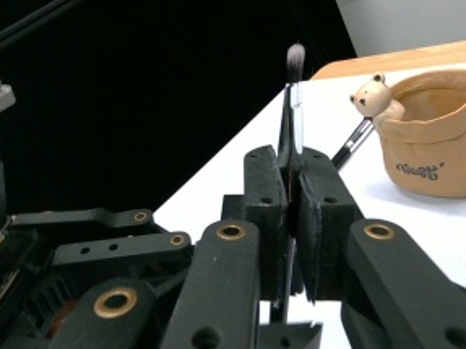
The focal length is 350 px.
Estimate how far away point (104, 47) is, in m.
1.067
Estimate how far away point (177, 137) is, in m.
1.237
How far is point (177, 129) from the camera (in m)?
1.234
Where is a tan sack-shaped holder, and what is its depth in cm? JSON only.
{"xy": [440, 143], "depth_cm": 24.0}
